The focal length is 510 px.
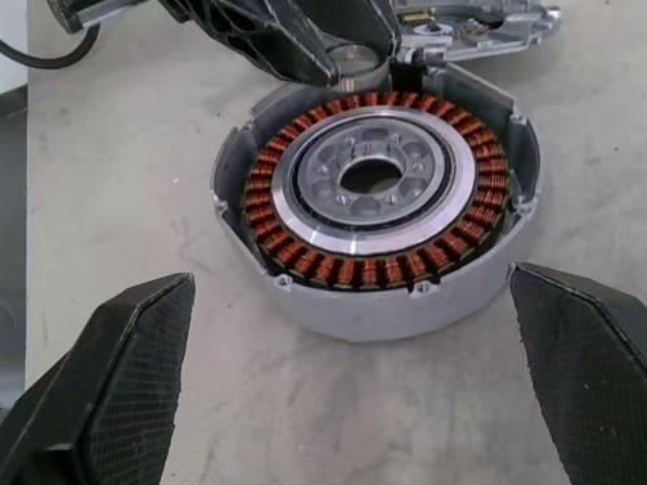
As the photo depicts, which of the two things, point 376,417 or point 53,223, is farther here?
point 53,223

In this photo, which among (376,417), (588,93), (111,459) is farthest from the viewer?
(588,93)

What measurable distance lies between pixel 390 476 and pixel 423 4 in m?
0.17

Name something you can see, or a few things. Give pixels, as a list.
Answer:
- small silver ring (358, 63)

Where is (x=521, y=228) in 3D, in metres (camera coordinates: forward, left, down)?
(0.130, -0.050, -0.004)

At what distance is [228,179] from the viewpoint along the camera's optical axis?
0.16 metres

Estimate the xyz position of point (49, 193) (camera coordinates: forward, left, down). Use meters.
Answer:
(0.206, 0.113, -0.020)

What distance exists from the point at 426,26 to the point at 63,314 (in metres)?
0.17

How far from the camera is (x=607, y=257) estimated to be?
0.15 meters

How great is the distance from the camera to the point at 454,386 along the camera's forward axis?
133mm

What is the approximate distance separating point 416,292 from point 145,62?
0.20 metres

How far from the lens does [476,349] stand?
0.14 metres

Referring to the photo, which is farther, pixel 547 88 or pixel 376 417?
pixel 547 88

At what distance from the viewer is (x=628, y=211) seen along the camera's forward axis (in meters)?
0.15

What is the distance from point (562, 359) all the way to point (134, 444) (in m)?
0.07

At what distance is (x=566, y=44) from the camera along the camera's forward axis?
0.661ft

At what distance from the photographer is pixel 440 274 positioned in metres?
0.13

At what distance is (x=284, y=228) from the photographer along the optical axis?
14.1 cm
